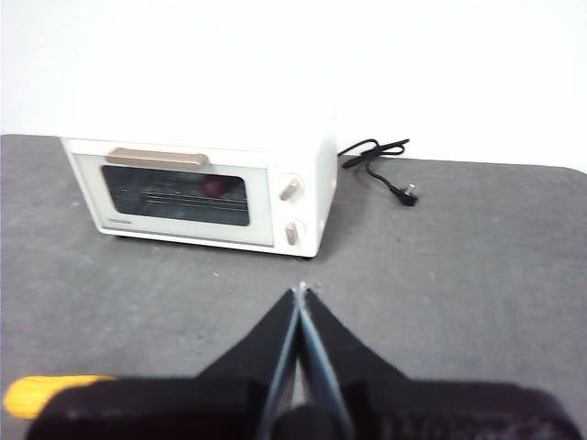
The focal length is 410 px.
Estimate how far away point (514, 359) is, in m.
0.494
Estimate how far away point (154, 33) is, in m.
0.823
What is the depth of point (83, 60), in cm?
88.5
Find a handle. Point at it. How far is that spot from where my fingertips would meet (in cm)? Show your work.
Where the fingertips would meet: pixel (304, 317), depth ≈ 12.3 cm
Handle: pixel (125, 156), depth ≈ 53.9 cm
Ahead = object depth - fingertip depth = 53.9 - 12.3 = 41.6 cm
Right of the fingertips ≈ -22.9 cm
Down from the fingertips ≈ -11.1 cm
Distance = √(ahead² + right² + down²) = √(41.6² + (-22.9)² + (-11.1)²) = 48.8 cm
